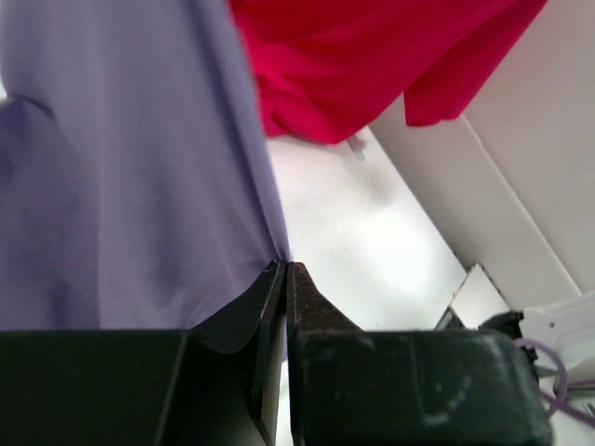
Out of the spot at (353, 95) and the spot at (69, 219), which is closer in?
the spot at (69, 219)
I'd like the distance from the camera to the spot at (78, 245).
about 0.243 meters
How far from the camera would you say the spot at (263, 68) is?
about 0.547 meters
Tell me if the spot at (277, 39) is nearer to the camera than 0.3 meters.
no
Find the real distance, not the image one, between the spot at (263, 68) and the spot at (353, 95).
about 0.147 meters
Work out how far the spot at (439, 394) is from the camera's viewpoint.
about 0.030 meters
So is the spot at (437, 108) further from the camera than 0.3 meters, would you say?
yes
